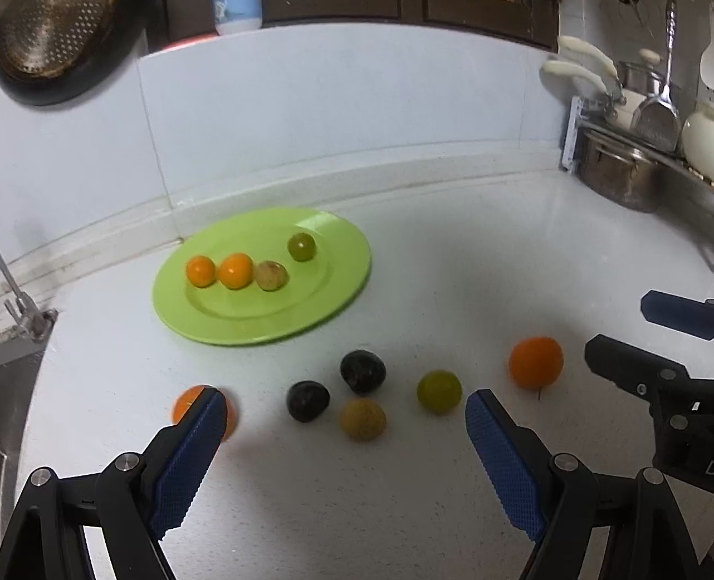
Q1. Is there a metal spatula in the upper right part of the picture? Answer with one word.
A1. Yes

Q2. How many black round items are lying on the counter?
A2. Two black items

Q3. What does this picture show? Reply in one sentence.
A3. Black gripper jaws with blue pads reach over a white kitchen counter where small round fruit-like items lie loose and on a green plate.

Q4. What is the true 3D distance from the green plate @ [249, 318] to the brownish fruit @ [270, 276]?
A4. Roughly 0.042 metres.

